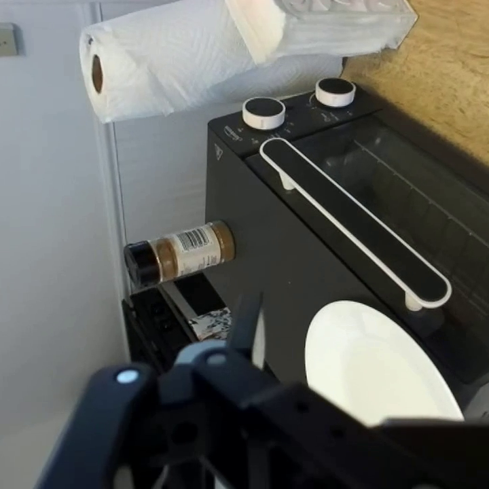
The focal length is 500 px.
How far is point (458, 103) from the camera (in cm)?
49.3
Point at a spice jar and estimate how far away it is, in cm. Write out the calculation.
Pixel: (197, 247)
Opposite edges: (127, 269), (234, 240)
Size in pixels = √((234 − 127)² + (269 − 240)²) = 111 px
Real size ≈ 10.5 cm
Distance from the camera = focal length × real size / size in pixels = 500 × 10.5 / 111 = 47.3 cm
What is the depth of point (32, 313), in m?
1.783
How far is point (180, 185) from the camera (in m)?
1.809
